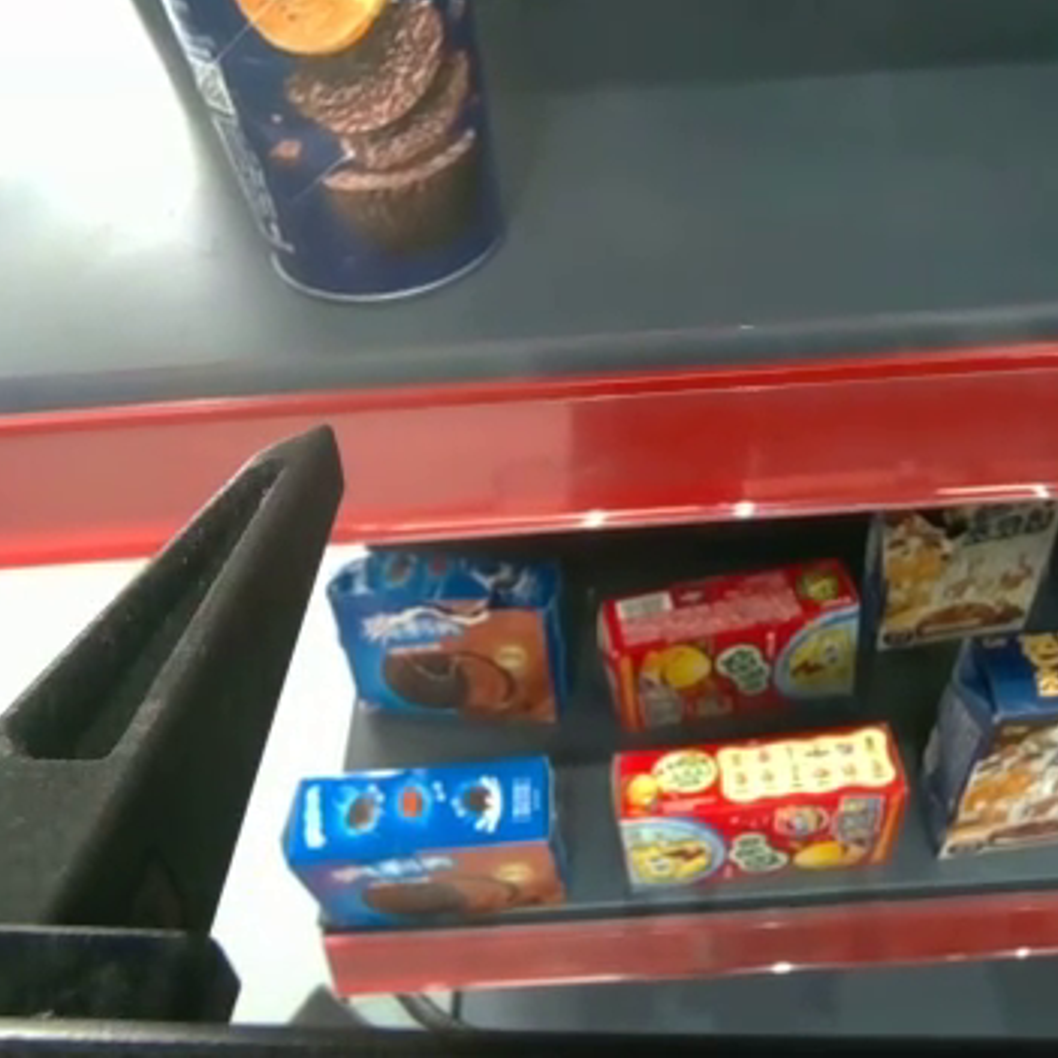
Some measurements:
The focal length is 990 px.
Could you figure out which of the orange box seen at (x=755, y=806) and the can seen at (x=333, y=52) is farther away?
The orange box.
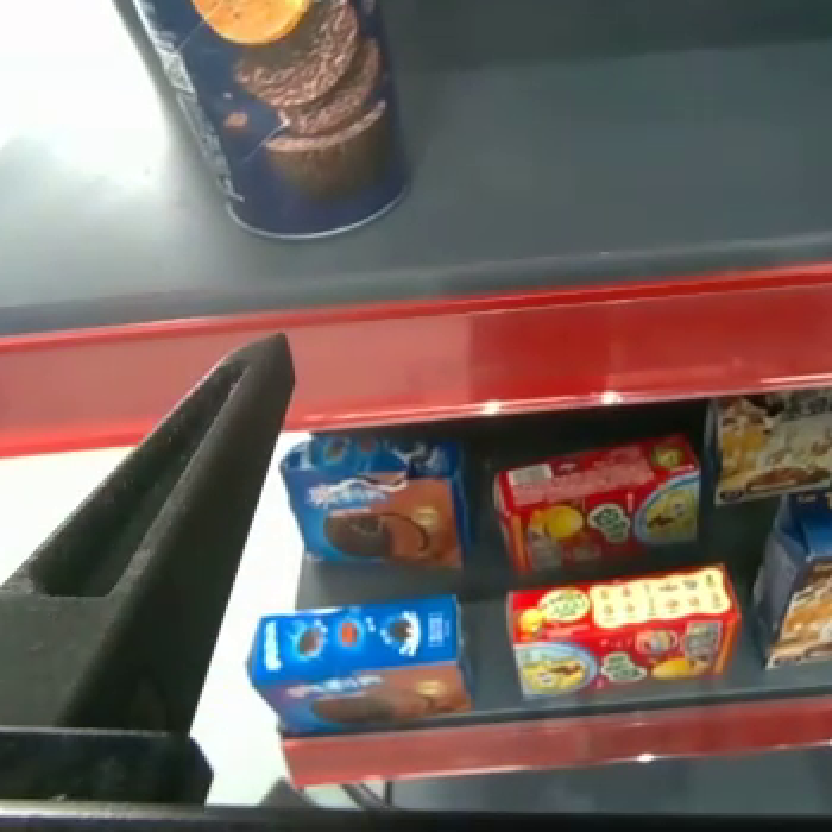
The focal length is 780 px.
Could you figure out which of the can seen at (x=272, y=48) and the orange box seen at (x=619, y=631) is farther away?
The orange box.
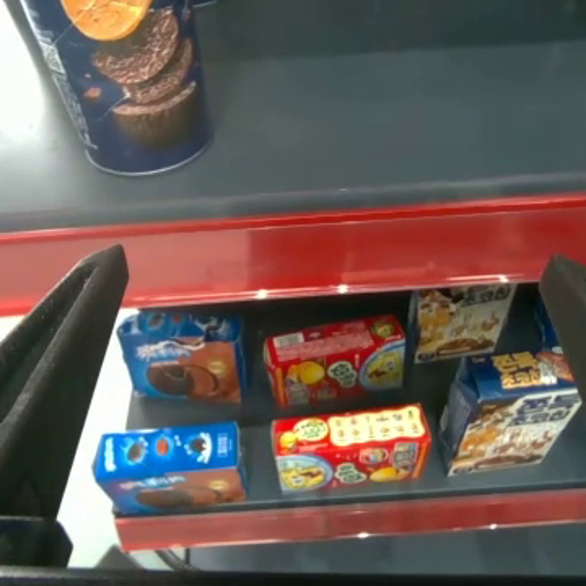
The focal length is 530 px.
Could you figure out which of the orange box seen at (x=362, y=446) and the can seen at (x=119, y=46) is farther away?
The orange box.
